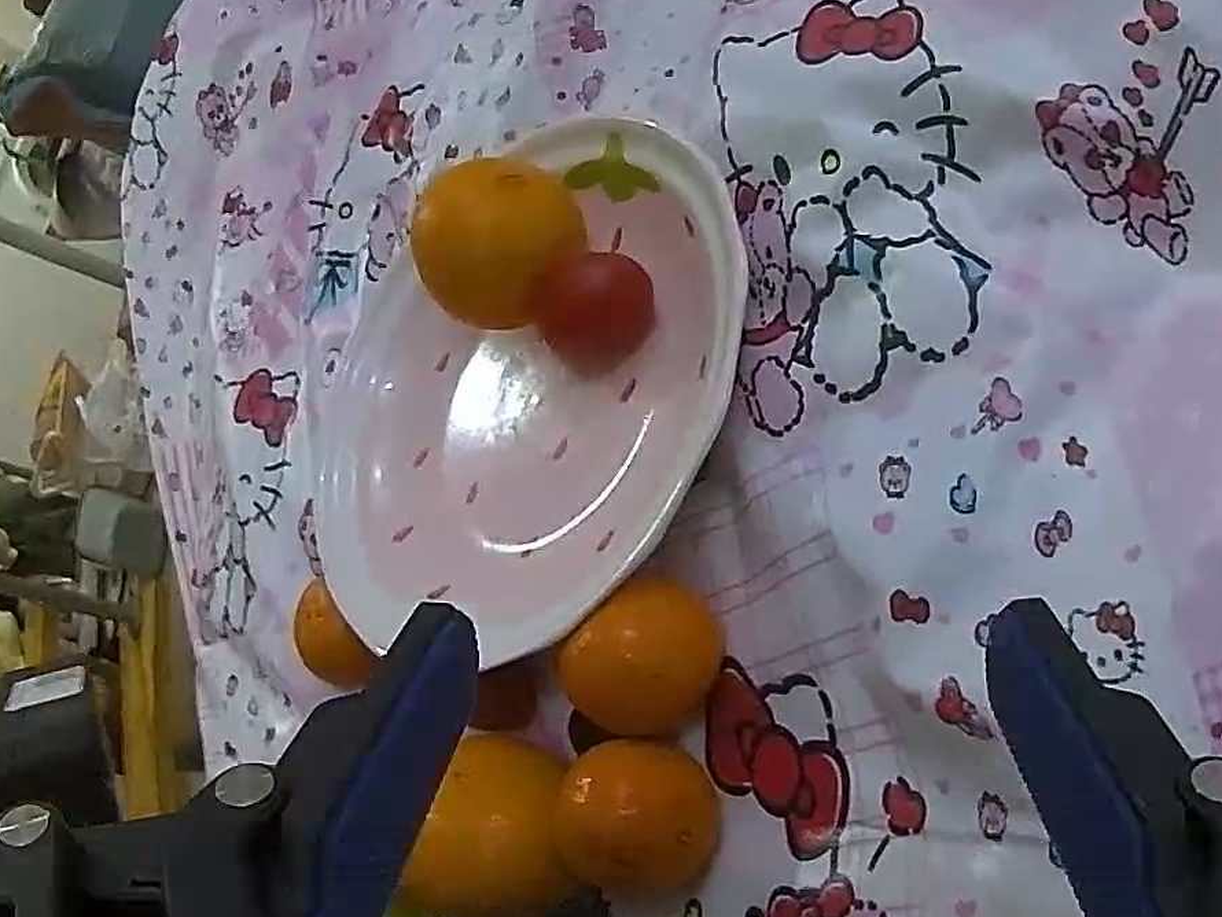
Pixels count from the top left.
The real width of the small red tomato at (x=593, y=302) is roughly 4.0cm.
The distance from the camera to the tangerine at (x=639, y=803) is 18.8cm.
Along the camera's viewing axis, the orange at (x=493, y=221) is 26.6cm out.
